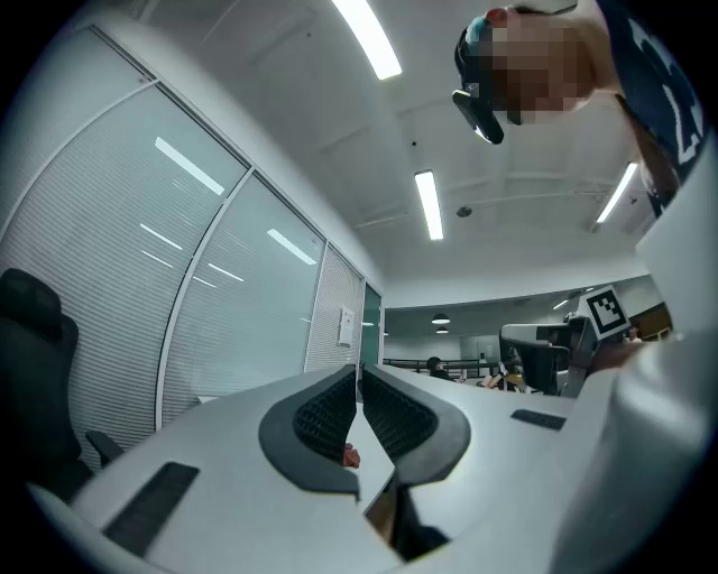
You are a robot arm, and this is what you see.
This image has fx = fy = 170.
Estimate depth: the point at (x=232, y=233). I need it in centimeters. 98.6 centimeters
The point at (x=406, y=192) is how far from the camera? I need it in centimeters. 261.8 centimeters
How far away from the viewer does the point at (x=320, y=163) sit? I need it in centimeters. 211.6 centimeters
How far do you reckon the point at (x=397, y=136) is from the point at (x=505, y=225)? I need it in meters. 2.833 meters
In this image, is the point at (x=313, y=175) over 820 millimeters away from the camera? Yes
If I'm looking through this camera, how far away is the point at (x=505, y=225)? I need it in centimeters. 276.9 centimeters
